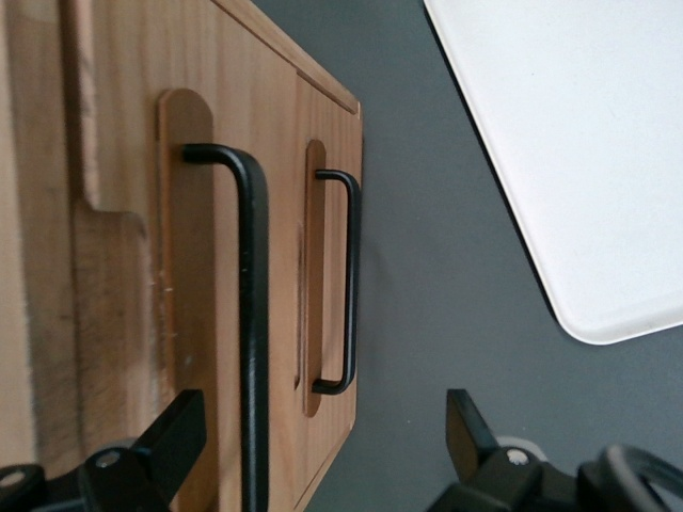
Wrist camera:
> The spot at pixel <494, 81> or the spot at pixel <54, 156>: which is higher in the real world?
the spot at pixel <54, 156>
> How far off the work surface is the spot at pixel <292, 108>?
172 millimetres
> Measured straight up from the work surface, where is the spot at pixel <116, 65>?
306 millimetres
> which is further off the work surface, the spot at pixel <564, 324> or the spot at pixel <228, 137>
the spot at pixel <228, 137>
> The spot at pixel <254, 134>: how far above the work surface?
219 millimetres
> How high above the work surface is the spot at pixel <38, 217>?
331 millimetres
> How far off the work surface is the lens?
411 millimetres
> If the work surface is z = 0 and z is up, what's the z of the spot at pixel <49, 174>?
327 millimetres
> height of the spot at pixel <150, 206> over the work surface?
295 millimetres
